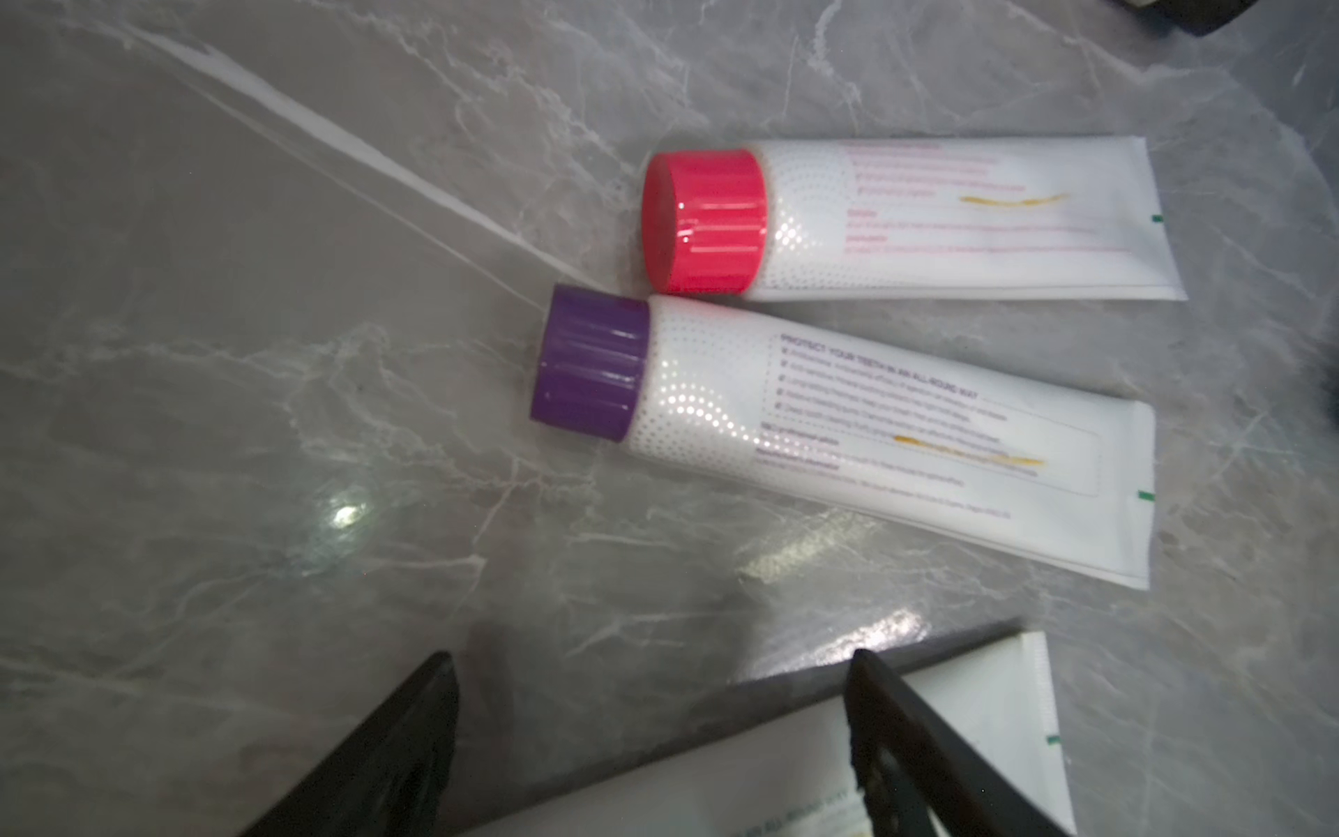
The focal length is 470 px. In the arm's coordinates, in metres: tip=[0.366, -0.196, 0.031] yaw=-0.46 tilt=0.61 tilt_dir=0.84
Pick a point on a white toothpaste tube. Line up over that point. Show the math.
White toothpaste tube: at (1011, 463)
Going straight down, the gripper lands at: (645, 649)
Gap right in the image ≈ 0.083 m
Gap up in the image ≈ 0.040 m
Image right, in the arm's axes = (cos(yaw), sin(yaw)) = (cos(-0.46), sin(-0.46)) = (0.896, -0.444)
Image up, in the arm's axes = (-sin(yaw), cos(yaw)) = (0.444, 0.896)
Move = gap right * image right + gap up * image up = 0.083 * (0.896, -0.444) + 0.040 * (0.444, 0.896) = (0.092, -0.001) m
New position = tip + move = (0.366, -0.196) + (0.092, -0.001) = (0.458, -0.197) m
Distance to move = sqrt(0.092^2 + (-0.001)^2) = 0.092 m
Lined up before the move (within 0.02 m)? 0.092 >= 0.02, so no
